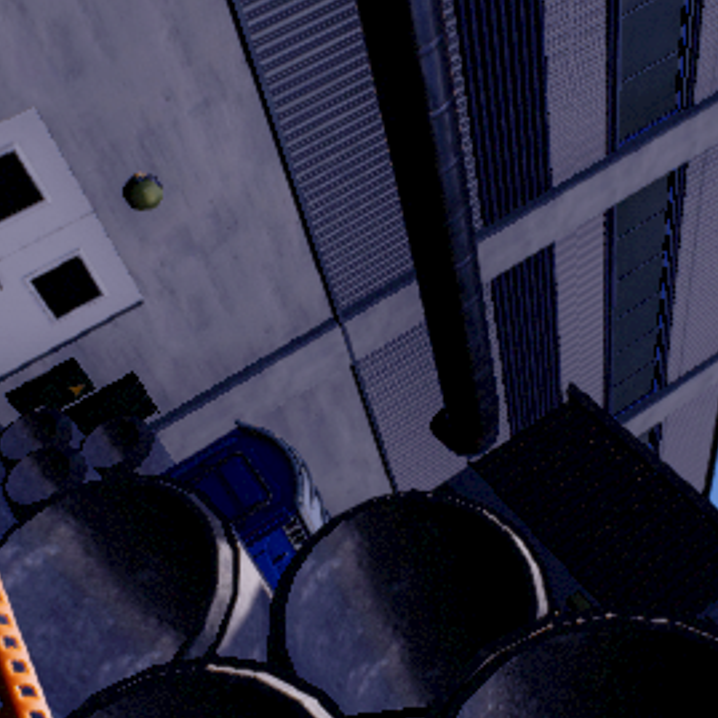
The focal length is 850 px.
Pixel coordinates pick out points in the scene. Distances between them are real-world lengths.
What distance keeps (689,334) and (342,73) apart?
12586 mm

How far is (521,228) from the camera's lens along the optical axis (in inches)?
583

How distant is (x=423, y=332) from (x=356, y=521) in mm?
9037

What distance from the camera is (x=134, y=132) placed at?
34.8 ft

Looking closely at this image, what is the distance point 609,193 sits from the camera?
50.9ft

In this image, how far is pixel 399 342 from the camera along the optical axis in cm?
1516

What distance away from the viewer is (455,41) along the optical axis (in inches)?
481

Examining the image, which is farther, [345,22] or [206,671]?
[345,22]

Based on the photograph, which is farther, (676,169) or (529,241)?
(676,169)

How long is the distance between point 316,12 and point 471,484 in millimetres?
6997

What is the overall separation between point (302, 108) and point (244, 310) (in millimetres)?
3090

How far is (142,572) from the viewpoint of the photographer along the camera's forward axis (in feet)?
23.8

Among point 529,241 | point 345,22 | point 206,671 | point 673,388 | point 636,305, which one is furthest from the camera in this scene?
point 673,388

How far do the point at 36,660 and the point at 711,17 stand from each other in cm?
1421

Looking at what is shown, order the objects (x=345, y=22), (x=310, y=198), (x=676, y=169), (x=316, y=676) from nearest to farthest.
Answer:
(x=316, y=676) < (x=345, y=22) < (x=310, y=198) < (x=676, y=169)

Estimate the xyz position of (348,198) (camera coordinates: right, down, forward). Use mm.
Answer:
(-124, -2320, 12793)

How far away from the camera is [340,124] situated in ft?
39.4

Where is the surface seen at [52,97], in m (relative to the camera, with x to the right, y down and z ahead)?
(-3.36, -2.86, 9.89)

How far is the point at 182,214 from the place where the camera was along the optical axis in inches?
454

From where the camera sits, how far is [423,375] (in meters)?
16.0

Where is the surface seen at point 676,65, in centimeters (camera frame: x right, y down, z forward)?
(558, -509, 1503)

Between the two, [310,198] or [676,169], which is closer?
[310,198]

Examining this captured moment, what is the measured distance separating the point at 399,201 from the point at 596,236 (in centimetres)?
570
